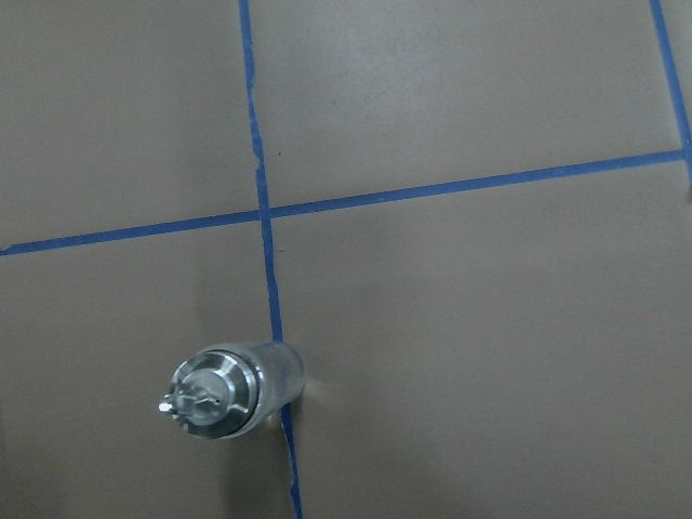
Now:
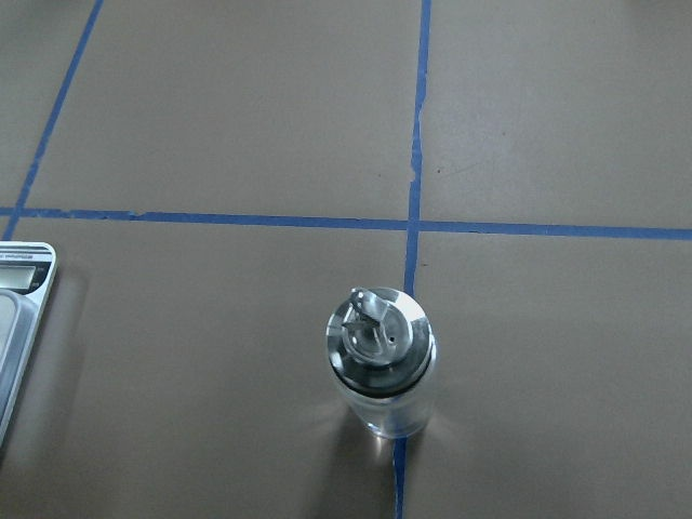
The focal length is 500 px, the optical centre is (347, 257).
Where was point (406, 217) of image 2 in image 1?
[256, 207]
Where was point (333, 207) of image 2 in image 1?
[189, 208]
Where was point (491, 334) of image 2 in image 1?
[346, 303]
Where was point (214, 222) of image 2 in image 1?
[79, 244]
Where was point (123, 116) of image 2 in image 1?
out of view
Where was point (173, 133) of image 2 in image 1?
[11, 155]
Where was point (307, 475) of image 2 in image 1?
[216, 449]
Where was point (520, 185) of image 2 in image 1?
[356, 155]
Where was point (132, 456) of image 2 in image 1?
[68, 467]
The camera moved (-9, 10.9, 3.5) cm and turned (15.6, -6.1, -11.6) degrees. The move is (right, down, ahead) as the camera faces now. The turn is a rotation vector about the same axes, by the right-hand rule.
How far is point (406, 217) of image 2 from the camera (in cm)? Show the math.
Match in image 1: (256, 207)
Lens distortion: small
With the camera's turn undone = (256, 207) rotated by (-15.6, 6.1, 11.6) degrees = (308, 331)
Parallax in y = 331 - 217 = 114 px
Pixels from centre = 331 - 257 = 74 px
Depth = (focal length * move down - pixels from centre * move ahead) / parallax = (500 * 10.9 - 74 * 3.5) / 114 = (5450 - 259) / 114 = 5191 / 114 = 45.5 cm
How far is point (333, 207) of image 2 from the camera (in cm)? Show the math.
Match in image 1: (189, 208)
Lens distortion: small
With the camera's turn undone = (189, 208) rotated by (-15.6, 6.1, 11.6) degrees = (244, 319)
Parallax in y = 319 - 207 = 112 px
Pixels from centre = 319 - 257 = 62 px
Depth = (focal length * move down - pixels from centre * move ahead) / parallax = (500 * 10.9 - 62 * 3.5) / 112 = (5450 - 217) / 112 = 5233 / 112 = 46.7 cm
